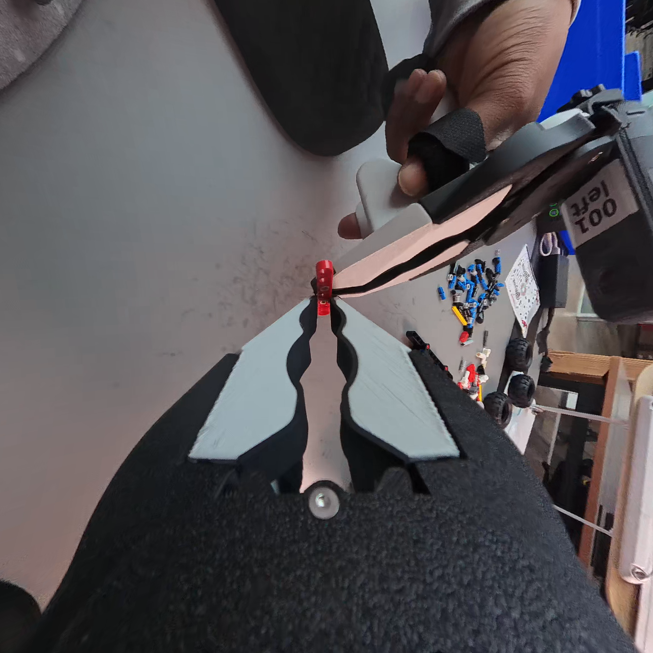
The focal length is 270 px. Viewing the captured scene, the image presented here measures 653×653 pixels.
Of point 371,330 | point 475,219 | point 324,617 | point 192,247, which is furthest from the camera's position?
point 192,247

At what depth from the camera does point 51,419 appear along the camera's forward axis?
5.26 inches

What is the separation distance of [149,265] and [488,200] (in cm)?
17.7

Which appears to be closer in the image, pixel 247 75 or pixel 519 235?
pixel 247 75

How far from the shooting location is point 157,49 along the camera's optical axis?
0.493 ft

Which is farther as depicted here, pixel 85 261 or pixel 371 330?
pixel 85 261

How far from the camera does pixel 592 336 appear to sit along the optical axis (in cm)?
372.1

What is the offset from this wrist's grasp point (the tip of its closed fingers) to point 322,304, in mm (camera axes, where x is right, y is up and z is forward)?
(-2, -2, 0)

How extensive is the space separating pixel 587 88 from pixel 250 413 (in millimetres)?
667

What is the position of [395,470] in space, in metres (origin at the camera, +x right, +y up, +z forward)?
(0.015, -0.032, 0.060)

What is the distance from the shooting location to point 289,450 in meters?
0.07

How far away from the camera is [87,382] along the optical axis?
14.1cm

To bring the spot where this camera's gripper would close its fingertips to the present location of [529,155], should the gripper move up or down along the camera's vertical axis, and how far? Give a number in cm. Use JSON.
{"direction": "up", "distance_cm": 5.4}

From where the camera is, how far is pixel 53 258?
131mm

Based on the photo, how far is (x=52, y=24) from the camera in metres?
0.12

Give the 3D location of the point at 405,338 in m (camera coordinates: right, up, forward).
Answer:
(0.085, -0.013, 0.296)

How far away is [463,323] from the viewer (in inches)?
14.28

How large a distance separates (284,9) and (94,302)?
210 mm

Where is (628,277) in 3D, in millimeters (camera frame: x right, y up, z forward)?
(152, 25, 138)

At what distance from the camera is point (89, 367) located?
14.1 centimetres

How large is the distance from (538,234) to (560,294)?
125 mm

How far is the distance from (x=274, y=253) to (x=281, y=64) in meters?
0.12

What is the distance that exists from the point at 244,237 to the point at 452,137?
131 mm

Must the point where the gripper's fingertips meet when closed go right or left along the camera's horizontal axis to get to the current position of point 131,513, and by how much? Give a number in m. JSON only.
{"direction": "left", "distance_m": 0.038}

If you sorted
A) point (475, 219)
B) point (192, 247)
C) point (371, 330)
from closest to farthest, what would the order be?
point (371, 330) < point (475, 219) < point (192, 247)

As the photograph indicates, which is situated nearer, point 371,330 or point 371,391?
point 371,391

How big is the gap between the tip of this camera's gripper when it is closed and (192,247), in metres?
0.09
